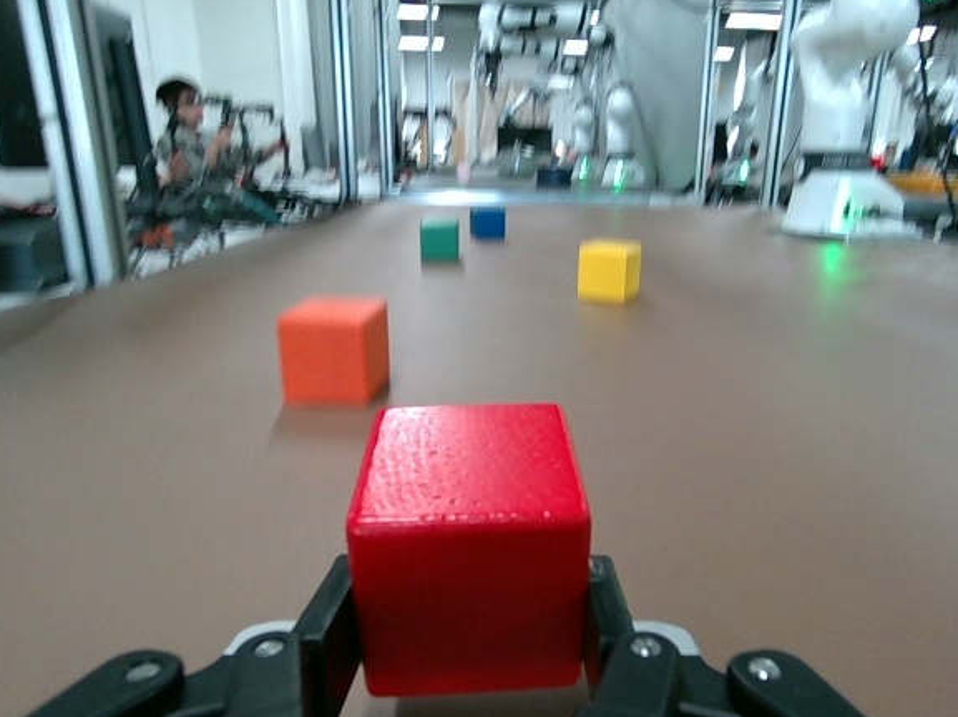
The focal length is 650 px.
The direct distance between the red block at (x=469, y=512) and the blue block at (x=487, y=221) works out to 0.95 m.
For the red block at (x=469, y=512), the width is 0.05 m.
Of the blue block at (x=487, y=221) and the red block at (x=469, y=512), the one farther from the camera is the blue block.
